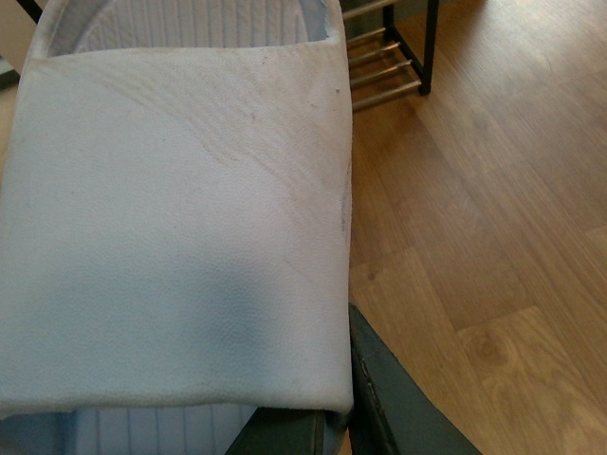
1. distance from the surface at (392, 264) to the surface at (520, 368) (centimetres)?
20.8
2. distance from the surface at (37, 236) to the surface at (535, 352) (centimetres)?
53.7
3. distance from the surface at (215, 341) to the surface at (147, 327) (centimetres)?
1.1
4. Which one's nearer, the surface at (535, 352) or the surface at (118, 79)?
surface at (118, 79)
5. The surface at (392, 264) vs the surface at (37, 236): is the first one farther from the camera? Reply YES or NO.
YES
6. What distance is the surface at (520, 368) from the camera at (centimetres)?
45.8
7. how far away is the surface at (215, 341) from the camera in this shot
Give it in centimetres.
6.2
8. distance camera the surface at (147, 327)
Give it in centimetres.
6.2
